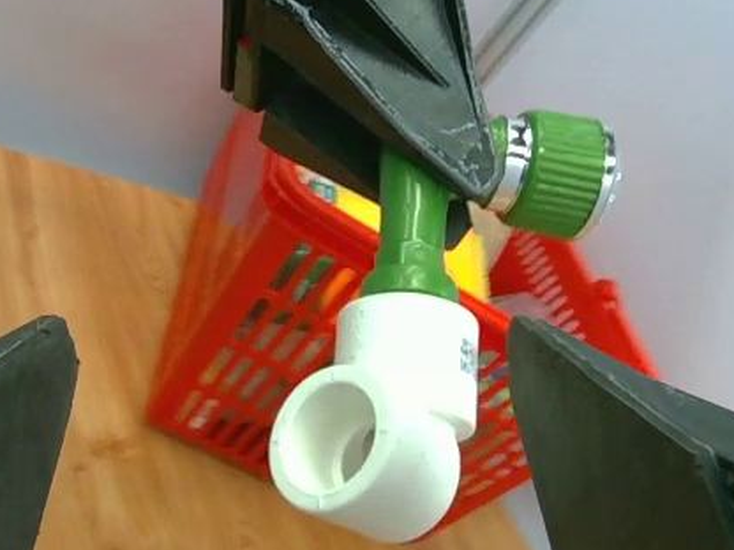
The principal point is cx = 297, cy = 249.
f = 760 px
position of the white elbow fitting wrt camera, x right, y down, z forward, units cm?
1.9, 4.2, 18.5

